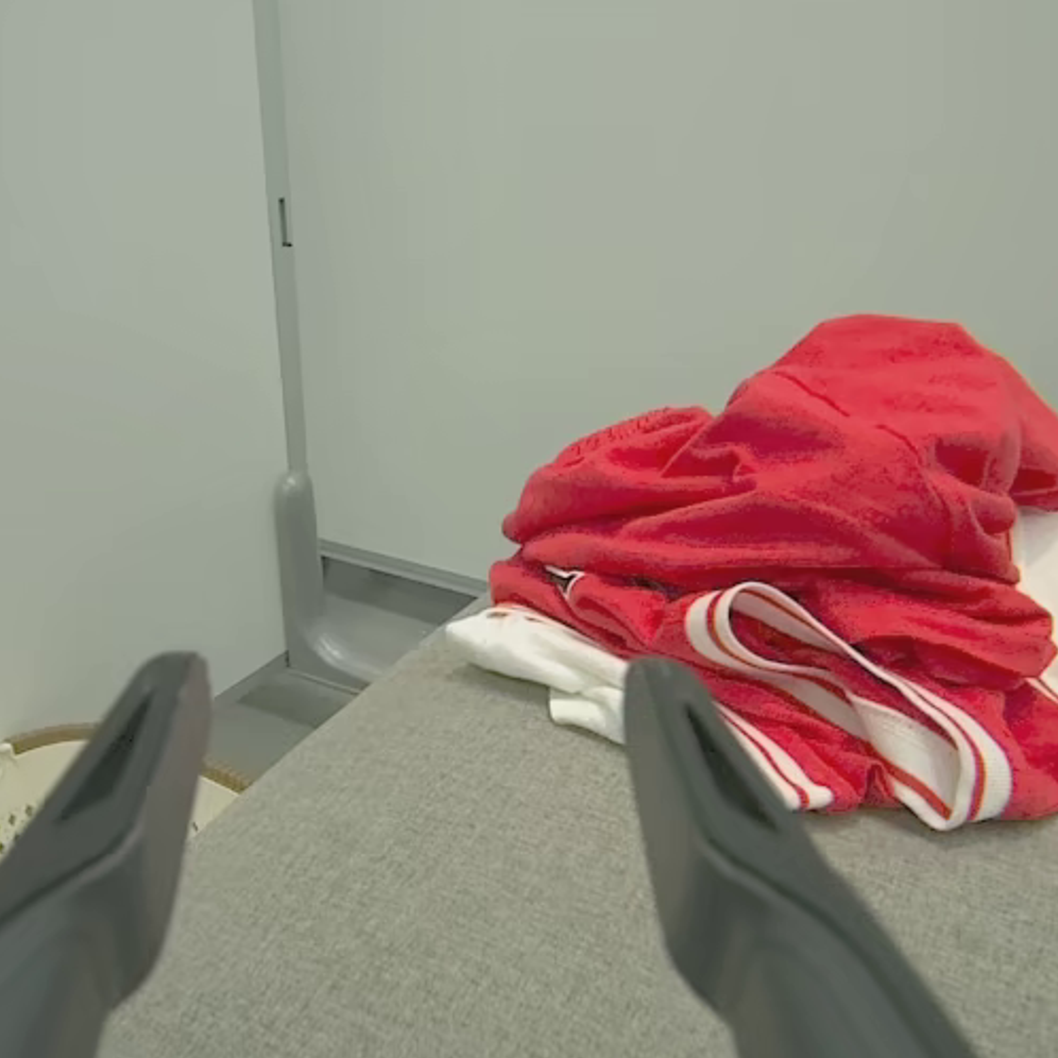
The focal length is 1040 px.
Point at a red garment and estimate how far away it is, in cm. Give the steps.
Position in the image: (768, 542)
Endpoints: (732, 398), (938, 825)
Apparent size = sqrt((938 - 732)**2 + (825 - 398)**2) = 474 px
Actual size ~ 14.5 cm
Depth = focal length * actual size / apparent size = 1040 * 14.5 / 474 = 31.8 cm
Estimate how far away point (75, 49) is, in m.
0.608
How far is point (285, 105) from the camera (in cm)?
95.2
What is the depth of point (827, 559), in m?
0.307
